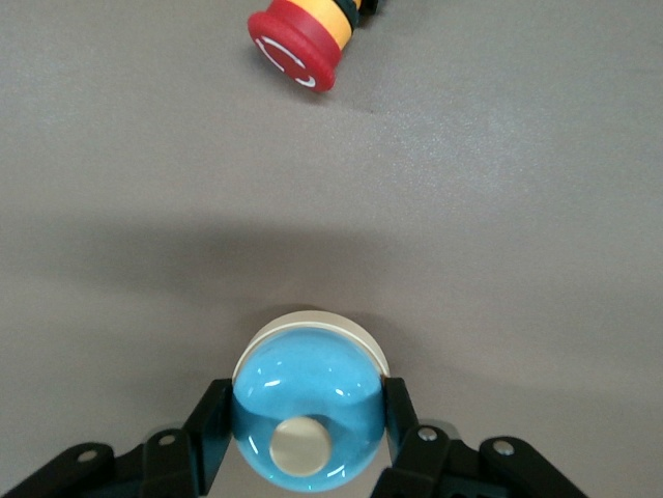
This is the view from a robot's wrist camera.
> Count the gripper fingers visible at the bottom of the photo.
There are two black gripper fingers.
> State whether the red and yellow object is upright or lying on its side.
Lying on its side
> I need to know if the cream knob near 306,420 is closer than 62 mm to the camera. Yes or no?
no
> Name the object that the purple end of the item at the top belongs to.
The item at the top has no purple end; its rounded end is red, with a yellow band behind it.
